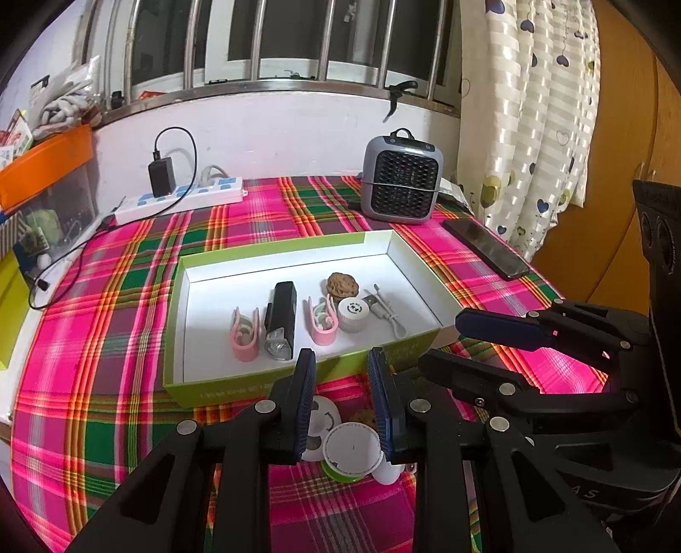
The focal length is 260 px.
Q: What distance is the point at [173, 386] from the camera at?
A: 13.2 centimeters
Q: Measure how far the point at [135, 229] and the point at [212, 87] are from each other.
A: 30.8 centimeters
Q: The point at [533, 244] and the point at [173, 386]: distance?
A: 108.2 centimeters
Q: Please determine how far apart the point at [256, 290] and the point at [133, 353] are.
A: 14.2 centimeters
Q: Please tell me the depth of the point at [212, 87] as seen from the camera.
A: 35.4 centimeters
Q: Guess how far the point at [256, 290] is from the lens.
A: 25.5 centimeters
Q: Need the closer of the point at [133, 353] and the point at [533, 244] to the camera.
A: The point at [133, 353]
